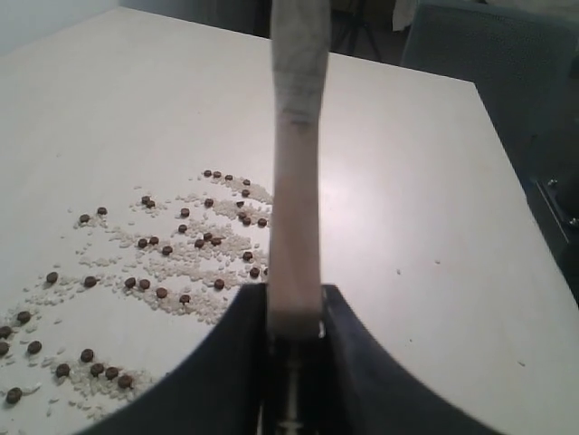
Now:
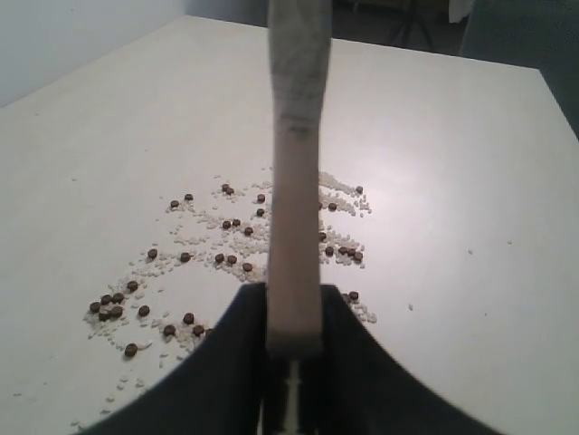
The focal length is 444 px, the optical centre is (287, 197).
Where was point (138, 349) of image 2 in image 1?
[23, 394]
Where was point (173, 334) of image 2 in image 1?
[66, 375]
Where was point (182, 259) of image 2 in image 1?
[86, 284]
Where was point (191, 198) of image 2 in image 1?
[104, 211]
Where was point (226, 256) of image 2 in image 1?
[138, 281]
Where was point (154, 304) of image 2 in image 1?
[47, 338]
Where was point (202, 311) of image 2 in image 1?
[103, 346]
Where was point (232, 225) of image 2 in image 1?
[148, 243]
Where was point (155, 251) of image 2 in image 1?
[55, 274]
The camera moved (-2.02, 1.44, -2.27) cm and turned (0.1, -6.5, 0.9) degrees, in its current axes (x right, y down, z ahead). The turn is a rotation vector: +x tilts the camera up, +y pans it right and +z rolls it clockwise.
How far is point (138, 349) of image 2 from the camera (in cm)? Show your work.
In image 1: (23, 394)
Lens distortion: small
Without the rotation = (23, 394) rotated by (-0.1, 6.5, -0.9) degrees = (90, 387)
Shift in x = 90 - 138 = -48 px
Pixels from centre = 90 - 287 = -197 px
Depth = (focal length * move right - pixels from centre * move ahead) / shift = (444 * (-2.02) - (-197) * (-2.27)) / (-48) = (-896.88 - 447.19) / (-48) = -1344.07 / (-48) = 28.0 cm
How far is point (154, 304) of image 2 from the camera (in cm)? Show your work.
In image 1: (47, 338)
Lens distortion: small
Without the rotation = (47, 338) rotated by (-0.1, 6.5, -0.9) degrees = (111, 335)
Shift in x = 111 - 154 = -43 px
Pixels from centre = 111 - 287 = -176 px
Depth = (focal length * move right - pixels from centre * move ahead) / shift = (444 * (-2.02) - (-176) * (-2.27)) / (-43) = (-896.88 - 399.52) / (-43) = -1296.4 / (-43) = 30.1 cm
